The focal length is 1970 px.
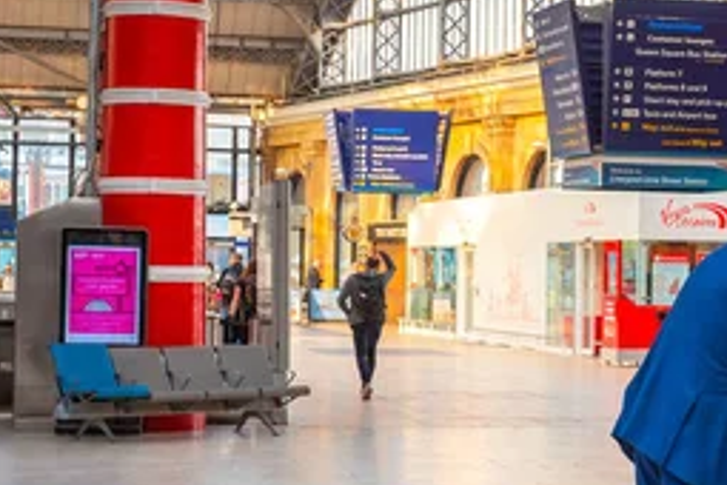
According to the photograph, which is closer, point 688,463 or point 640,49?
point 688,463

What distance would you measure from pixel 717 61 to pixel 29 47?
41139 mm

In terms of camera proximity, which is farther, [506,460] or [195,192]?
[195,192]

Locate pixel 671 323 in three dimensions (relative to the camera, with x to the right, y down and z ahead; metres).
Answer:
(0.81, 0.21, 5.18)

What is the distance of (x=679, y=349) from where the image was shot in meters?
5.09

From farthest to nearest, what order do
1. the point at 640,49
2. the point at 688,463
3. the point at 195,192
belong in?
the point at 640,49 > the point at 195,192 > the point at 688,463

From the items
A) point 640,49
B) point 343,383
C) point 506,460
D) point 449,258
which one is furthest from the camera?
point 449,258

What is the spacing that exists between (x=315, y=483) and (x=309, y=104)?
4710 centimetres

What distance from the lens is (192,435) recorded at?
17.3m

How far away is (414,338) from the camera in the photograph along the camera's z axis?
1791 inches

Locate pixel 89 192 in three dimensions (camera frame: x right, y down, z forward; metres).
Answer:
(-2.77, -0.50, 20.30)

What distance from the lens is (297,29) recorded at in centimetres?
6070

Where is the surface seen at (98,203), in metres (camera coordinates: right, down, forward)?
(-2.37, -0.34, 17.93)

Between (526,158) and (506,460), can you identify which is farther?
(526,158)

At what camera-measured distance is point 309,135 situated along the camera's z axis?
198ft

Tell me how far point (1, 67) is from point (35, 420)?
148ft

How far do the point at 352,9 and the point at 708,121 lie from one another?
37.7 meters

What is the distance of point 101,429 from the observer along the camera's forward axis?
17151 millimetres

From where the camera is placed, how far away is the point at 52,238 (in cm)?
1771

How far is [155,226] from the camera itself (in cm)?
1767

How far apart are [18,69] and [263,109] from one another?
7.59 metres

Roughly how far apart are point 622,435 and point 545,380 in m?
22.6

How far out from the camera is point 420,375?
28632 millimetres
